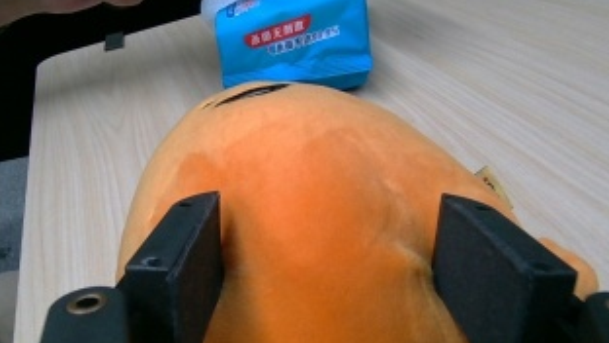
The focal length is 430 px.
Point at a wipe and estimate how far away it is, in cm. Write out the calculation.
Position in the image: (291, 32)
Endpoints: (215, 24), (367, 24)
Size in pixels = 367 − 215 = 152 px
True size ≈ 10.5 cm
Distance from the camera = focal length × true size / size in pixels = 430 × 10.5 / 152 = 29.7 cm
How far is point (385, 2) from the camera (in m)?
0.45
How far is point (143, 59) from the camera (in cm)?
42.3
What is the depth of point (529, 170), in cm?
23.5
